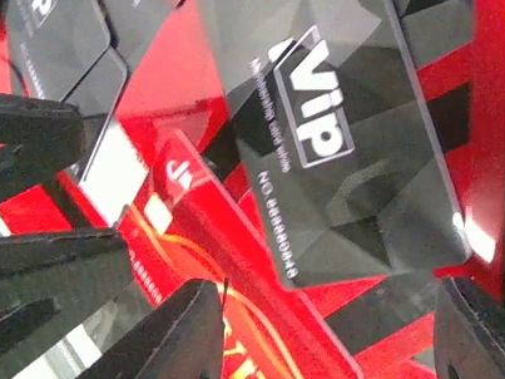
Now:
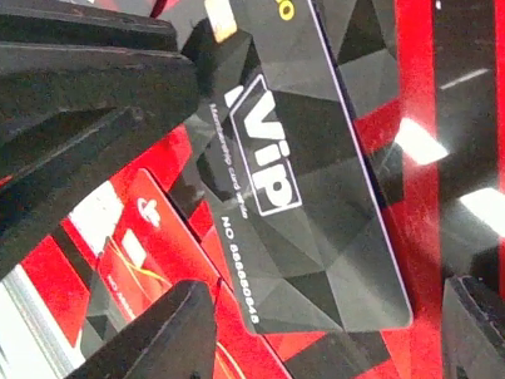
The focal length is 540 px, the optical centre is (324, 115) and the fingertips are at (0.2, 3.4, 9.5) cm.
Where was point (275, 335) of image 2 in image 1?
[315, 288]
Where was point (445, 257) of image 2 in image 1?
out of view
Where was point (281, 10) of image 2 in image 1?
out of view
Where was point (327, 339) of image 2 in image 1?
[374, 284]
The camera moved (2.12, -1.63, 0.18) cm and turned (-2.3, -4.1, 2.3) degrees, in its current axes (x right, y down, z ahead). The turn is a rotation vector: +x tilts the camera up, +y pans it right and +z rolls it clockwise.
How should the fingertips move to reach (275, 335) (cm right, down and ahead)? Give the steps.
Match in image 1: (315, 288)
Lens distortion: small
Without the rotation = (315, 288) rotated by (2.3, 4.1, -2.3) degrees = (360, 264)
Shift in x = 360 - 275 = 85 px
Pixels from centre = 360 - 324 = 36 px
Depth = (focal length * move right - pixels from centre * move ahead) / shift = (540 * 2.12 - 36 * 0.18) / 85 = (1144.8 - 6.48) / 85 = 1138.32 / 85 = 13.4 cm
Right of the camera = (x - centre x) * depth / focal length = (275 - 324) * 13.4 / 540 = -1.2 cm
Down from the camera = (y - centre y) * depth / focal length = (335 - 115) * 13.4 / 540 = 5.5 cm
Offset = (right, down, depth) - fingertips = (-1.2, 5.5, 13.4) - (0.2, 3.4, 9.5) = (-1.4, 2.1, 3.9) cm
Between the fingers? no
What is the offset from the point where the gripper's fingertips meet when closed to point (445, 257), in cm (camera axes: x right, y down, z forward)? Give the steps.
Match in image 1: out of view, so can't triangulate
Estimated depth: about 9.8 cm
Right of the camera = (x - centre x) * depth / focal length = (445 - 324) * 9.8 / 540 = 2.2 cm
Down from the camera = (y - centre y) * depth / focal length = (257 - 115) * 9.8 / 540 = 2.6 cm
Offset = (right, down, depth) - fingertips = (2.2, 2.6, 9.8) - (0.2, 3.4, 9.5) = (2.0, -0.8, 0.3) cm
Between the fingers? maybe
